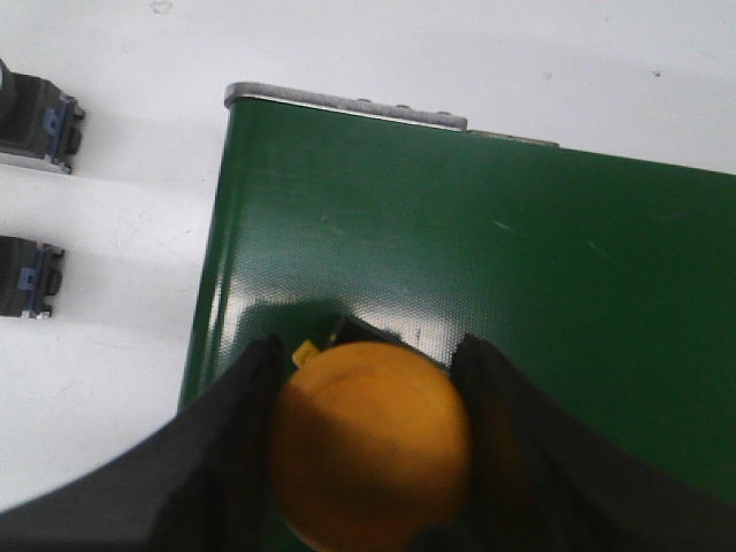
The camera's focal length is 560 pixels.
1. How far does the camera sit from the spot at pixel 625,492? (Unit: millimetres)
Approximately 69 millimetres
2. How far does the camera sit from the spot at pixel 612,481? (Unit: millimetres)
Approximately 72 millimetres
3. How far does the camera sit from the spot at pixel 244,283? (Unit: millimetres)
Approximately 177 millimetres
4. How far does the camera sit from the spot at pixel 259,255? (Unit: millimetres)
Approximately 178 millimetres
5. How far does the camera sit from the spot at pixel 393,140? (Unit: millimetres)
Approximately 186 millimetres
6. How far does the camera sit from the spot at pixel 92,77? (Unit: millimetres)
Approximately 249 millimetres
